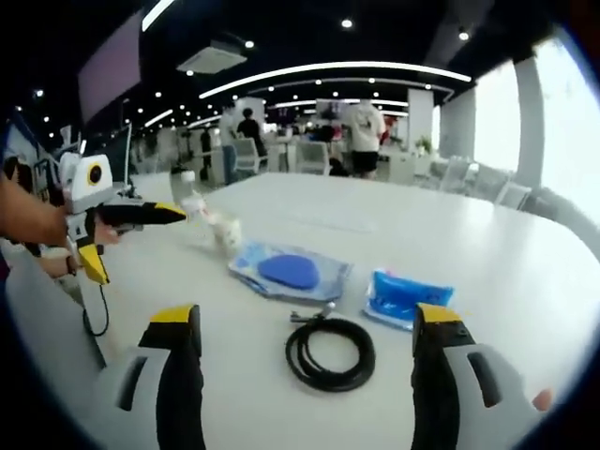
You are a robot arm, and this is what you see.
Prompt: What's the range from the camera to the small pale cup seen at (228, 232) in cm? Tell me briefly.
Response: 38.1 centimetres, roughly.

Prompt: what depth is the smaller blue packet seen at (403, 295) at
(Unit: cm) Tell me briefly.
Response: 25.3 centimetres or so.

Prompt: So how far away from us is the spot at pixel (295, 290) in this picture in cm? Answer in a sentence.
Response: Its depth is about 31.1 centimetres.

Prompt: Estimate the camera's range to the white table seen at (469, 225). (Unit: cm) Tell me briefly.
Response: Depth: 50.5 centimetres.

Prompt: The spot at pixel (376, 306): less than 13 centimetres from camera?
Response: No.

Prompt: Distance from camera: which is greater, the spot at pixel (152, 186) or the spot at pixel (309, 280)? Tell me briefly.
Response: The spot at pixel (152, 186), I'd say.

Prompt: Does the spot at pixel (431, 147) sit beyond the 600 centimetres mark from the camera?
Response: No.

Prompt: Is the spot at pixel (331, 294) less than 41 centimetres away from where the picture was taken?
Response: Yes.

